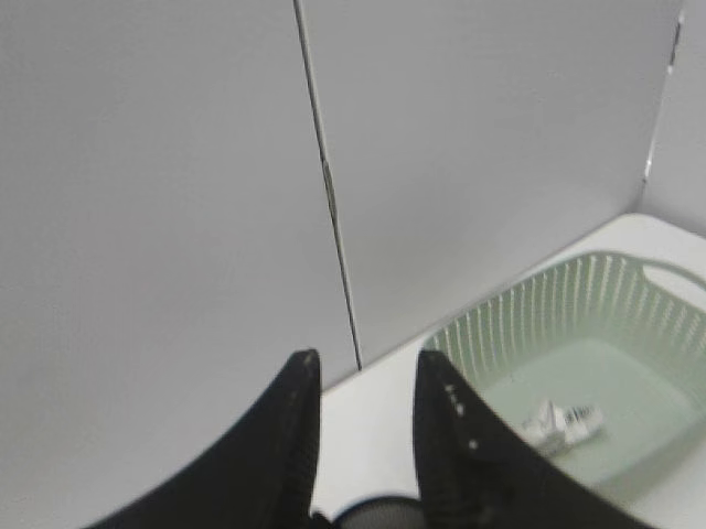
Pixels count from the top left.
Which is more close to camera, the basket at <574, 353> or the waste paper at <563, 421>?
waste paper
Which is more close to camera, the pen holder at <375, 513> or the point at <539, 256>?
pen holder at <375, 513>
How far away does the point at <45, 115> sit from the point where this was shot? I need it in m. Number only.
0.269
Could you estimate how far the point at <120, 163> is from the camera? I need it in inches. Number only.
11.7
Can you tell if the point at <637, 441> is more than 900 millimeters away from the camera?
No
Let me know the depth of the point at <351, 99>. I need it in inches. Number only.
14.1
